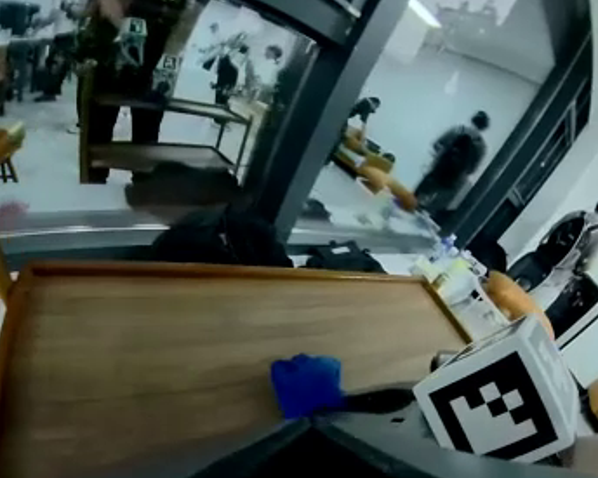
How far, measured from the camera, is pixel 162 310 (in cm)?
24.2

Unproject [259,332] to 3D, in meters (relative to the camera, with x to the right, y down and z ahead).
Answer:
(-0.044, 0.102, 0.272)

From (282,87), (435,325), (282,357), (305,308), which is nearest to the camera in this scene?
(282,357)

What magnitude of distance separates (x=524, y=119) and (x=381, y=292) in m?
1.975

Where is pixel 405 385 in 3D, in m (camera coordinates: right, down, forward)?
(0.100, 0.132, 0.206)

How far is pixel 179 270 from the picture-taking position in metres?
0.280

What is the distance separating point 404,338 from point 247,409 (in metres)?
0.268

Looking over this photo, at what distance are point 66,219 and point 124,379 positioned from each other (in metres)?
0.640

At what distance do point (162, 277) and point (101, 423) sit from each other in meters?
0.161

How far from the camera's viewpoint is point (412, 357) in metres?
0.341

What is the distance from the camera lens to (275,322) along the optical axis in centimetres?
29.2

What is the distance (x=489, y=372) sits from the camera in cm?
10.0

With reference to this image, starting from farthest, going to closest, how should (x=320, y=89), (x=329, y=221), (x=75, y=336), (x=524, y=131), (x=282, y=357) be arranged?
1. (x=524, y=131)
2. (x=329, y=221)
3. (x=320, y=89)
4. (x=282, y=357)
5. (x=75, y=336)

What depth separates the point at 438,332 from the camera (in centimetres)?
41.4

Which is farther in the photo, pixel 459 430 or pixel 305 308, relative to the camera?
pixel 305 308

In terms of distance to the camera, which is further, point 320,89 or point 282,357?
point 320,89

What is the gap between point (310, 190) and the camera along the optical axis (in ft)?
2.391

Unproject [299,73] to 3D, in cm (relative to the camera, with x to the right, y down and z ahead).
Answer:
(0.1, -43.6, 66.1)

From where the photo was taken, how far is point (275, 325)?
288 mm

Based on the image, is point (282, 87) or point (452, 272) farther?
point (452, 272)

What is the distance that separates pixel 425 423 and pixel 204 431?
17.0 cm

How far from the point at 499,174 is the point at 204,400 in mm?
2164

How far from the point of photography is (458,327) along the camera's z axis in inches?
17.35
